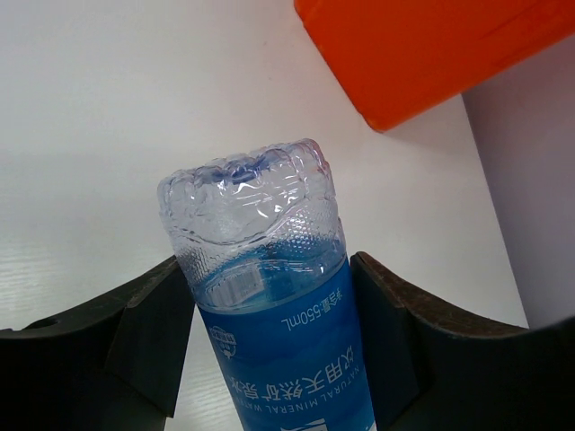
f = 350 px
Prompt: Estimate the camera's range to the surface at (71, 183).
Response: 28.1 cm

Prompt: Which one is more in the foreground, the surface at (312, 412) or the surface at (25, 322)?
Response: the surface at (312, 412)

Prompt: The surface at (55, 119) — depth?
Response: 28.5 cm

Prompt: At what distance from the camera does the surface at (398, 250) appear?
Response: 47.8 cm

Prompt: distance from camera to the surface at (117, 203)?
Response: 29.6 cm

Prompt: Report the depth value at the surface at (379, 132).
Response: 51.8 cm

